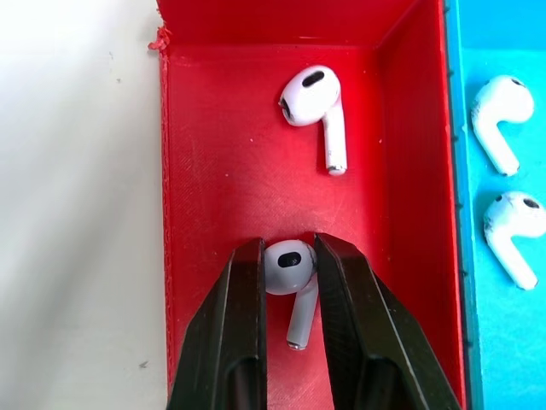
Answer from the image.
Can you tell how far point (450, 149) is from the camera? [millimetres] 85 mm
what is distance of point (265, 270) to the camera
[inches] 4 in
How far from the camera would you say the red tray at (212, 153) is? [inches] 4 in
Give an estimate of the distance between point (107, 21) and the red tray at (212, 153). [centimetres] 6 cm
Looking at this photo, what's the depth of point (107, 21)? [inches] 4 in
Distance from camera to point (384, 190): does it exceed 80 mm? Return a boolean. true
